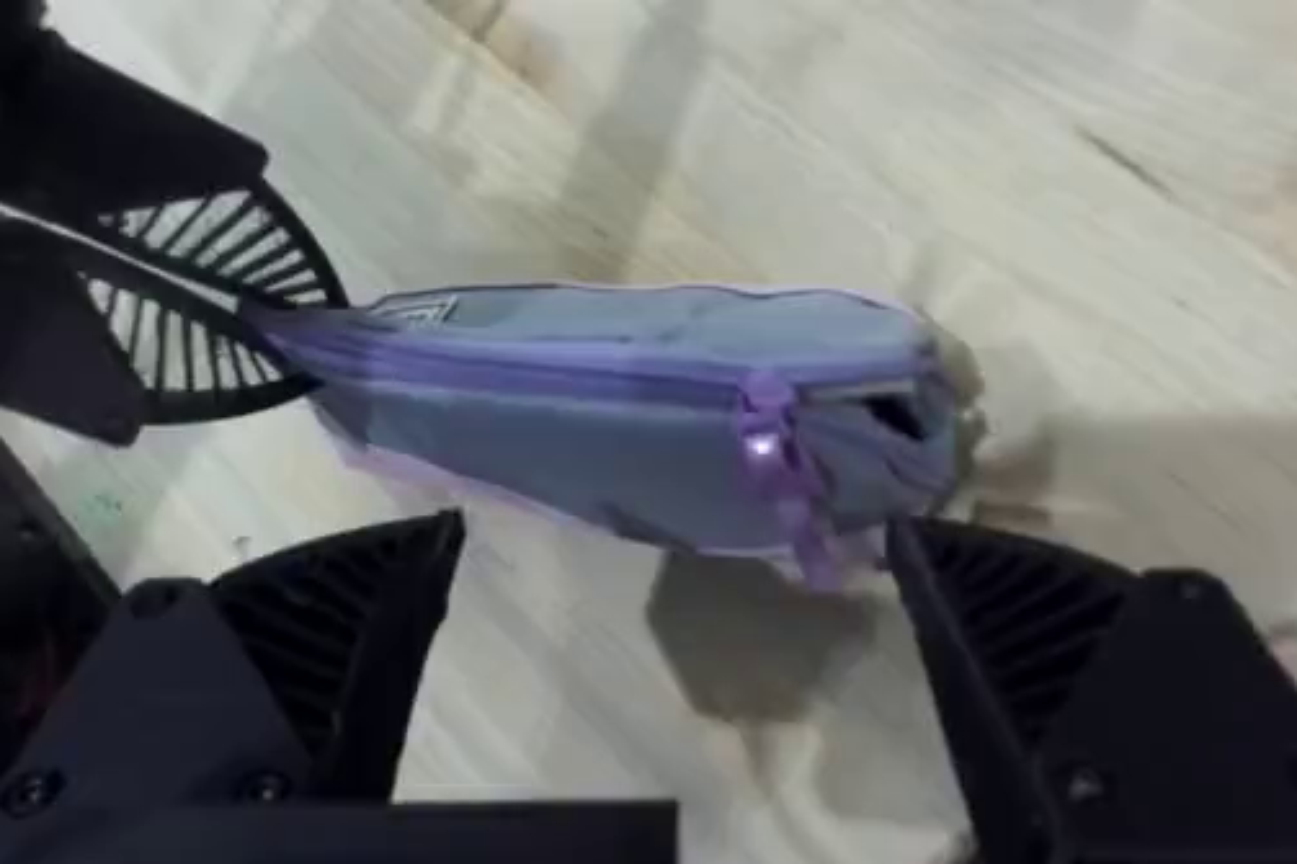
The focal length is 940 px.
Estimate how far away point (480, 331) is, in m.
0.24
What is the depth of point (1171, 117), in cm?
26.8
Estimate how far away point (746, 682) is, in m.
0.32
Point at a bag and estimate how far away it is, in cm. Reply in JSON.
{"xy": [725, 421], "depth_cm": 21.4}
